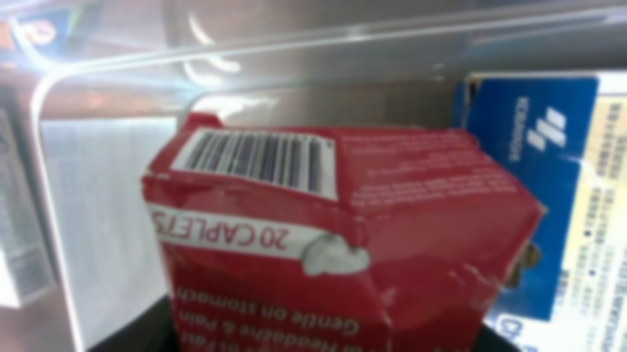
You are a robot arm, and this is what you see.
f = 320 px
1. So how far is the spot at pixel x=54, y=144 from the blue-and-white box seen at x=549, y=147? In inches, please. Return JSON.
{"estimate_in": 5.6}
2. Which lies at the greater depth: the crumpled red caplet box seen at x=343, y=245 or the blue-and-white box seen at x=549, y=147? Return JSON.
{"estimate": "blue-and-white box"}
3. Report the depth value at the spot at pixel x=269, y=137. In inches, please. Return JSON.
{"estimate_in": 2.8}
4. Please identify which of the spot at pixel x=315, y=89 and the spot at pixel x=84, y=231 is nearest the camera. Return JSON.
{"estimate": "spot at pixel x=84, y=231"}
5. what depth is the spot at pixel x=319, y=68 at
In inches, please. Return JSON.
{"estimate_in": 5.1}
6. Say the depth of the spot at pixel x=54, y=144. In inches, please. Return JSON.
{"estimate_in": 3.7}
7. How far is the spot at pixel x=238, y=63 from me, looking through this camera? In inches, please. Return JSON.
{"estimate_in": 5.5}
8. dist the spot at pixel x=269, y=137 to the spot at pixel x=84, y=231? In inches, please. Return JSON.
{"estimate_in": 3.1}
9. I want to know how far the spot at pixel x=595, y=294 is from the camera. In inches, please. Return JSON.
{"estimate_in": 3.4}
